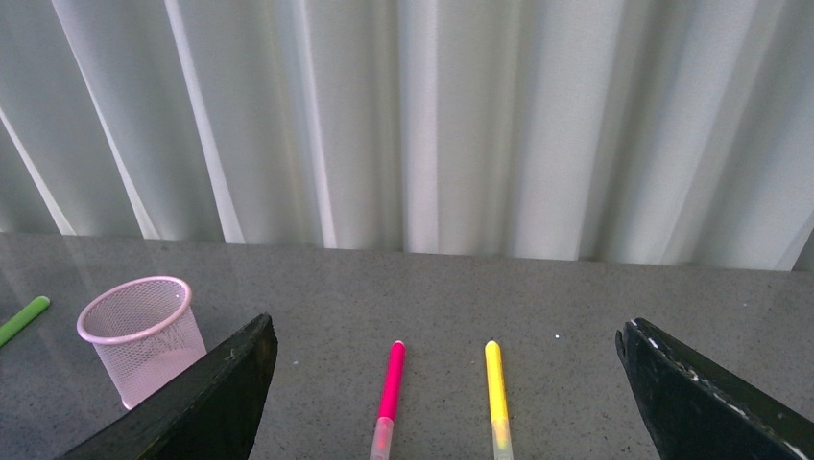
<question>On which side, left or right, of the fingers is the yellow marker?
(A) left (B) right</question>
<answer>(B)</answer>
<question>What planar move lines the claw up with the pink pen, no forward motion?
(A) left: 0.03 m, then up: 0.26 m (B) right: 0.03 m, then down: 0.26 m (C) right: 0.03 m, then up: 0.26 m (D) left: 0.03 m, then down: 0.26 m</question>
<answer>(D)</answer>
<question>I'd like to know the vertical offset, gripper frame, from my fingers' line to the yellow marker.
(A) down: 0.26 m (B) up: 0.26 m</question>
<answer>(A)</answer>
